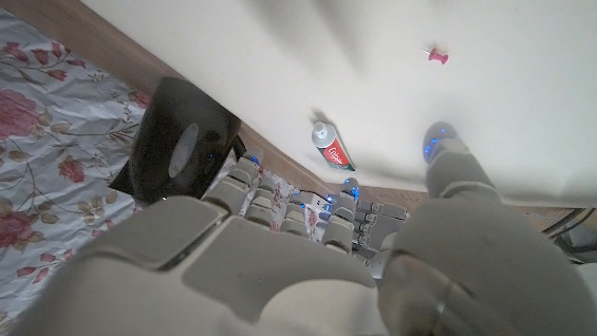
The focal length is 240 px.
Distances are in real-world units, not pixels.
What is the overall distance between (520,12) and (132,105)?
2.169ft

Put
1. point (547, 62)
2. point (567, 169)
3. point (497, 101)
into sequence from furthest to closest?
point (567, 169)
point (497, 101)
point (547, 62)

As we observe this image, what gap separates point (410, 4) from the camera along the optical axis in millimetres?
173

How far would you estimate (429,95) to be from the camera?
0.794 ft

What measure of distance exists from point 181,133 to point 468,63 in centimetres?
40.7

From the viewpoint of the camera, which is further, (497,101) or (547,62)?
(497,101)

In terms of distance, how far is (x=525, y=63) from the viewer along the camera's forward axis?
0.178 meters

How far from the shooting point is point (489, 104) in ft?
0.735

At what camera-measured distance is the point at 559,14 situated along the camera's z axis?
14.3cm

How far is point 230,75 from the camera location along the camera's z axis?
340 millimetres

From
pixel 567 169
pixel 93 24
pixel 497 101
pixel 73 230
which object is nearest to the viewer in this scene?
pixel 497 101

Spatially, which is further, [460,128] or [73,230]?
[73,230]

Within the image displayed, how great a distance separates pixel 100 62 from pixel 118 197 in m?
0.248

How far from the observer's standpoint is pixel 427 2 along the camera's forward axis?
16.7 cm

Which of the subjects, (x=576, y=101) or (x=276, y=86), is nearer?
(x=576, y=101)

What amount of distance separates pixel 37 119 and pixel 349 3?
0.582 meters

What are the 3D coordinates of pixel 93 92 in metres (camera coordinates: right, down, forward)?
(-0.411, -0.140, 0.520)

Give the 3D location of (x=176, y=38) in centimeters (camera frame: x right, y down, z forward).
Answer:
(-14.7, -14.5, 30.8)

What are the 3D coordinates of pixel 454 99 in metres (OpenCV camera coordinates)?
(0.163, -0.065, 0.235)

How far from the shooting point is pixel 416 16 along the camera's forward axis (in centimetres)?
17.8

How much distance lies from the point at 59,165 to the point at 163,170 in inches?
9.43

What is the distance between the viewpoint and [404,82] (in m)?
0.240

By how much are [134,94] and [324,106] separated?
470 mm
